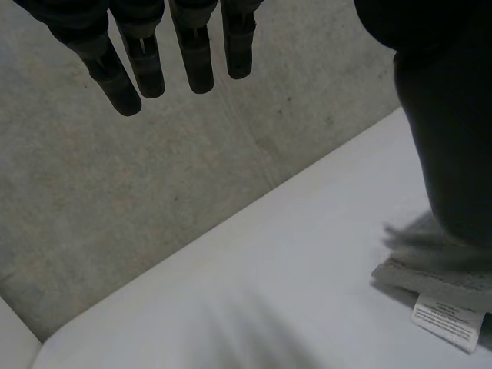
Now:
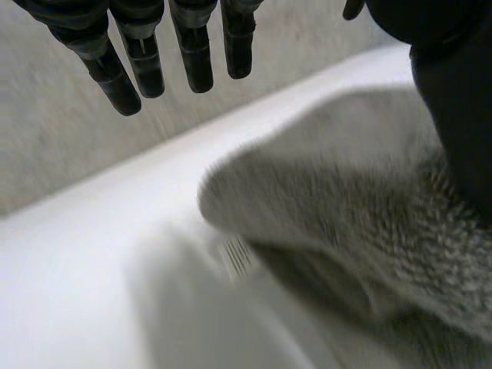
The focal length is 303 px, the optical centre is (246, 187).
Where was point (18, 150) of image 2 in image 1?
[160, 209]
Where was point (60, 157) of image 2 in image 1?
[190, 212]
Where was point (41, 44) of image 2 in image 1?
[176, 121]
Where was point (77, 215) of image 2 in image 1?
[221, 262]
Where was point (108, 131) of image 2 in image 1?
[226, 185]
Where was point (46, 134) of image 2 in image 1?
[180, 194]
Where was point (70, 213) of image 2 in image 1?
[213, 260]
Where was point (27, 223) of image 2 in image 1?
[176, 271]
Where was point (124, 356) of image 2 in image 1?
out of view
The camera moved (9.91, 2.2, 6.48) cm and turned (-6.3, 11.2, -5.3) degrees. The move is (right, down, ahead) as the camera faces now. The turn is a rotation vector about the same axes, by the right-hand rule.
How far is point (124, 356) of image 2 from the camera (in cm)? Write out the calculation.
Same point in image 1: out of view, so can't triangulate
Depth by eye ≈ 23.0 cm
